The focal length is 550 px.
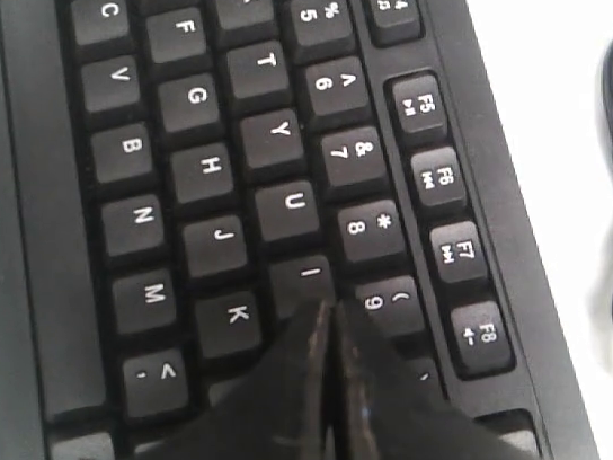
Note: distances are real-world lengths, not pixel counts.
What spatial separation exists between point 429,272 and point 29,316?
9.8cm

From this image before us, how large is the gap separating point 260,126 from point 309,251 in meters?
0.034

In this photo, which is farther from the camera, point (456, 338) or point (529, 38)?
point (529, 38)

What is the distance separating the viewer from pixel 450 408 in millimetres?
75

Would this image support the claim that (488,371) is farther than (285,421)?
Yes

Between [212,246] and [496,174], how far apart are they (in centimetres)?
7.1

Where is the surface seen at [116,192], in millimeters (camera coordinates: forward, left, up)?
(141, 47, 9)

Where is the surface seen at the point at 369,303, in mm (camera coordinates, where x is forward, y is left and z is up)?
(129, -15, -17)

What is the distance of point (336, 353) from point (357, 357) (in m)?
0.011

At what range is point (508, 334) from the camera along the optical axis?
0.128m

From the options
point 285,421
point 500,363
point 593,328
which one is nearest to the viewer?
point 285,421

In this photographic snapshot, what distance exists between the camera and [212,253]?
13.5 cm

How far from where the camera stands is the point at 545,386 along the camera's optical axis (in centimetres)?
12.6

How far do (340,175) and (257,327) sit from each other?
4.1cm

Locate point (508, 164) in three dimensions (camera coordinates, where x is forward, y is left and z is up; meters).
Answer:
(0.134, -0.049, 0.016)

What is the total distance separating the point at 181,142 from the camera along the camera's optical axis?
0.142 m

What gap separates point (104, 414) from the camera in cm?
13.3

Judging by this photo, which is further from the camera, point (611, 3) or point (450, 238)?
point (611, 3)

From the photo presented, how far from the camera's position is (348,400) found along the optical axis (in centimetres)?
7.8

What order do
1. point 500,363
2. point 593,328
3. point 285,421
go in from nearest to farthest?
point 285,421
point 500,363
point 593,328

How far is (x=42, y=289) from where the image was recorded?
0.456 ft

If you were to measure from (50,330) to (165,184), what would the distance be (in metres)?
0.044

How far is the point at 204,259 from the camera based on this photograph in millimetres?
135
